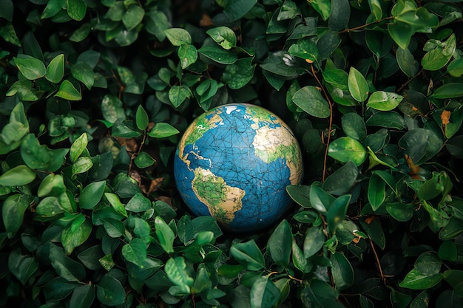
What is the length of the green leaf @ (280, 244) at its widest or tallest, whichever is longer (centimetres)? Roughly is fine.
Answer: 4 cm
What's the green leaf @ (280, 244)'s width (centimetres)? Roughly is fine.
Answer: 2 cm
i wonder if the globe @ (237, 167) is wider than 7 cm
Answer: yes
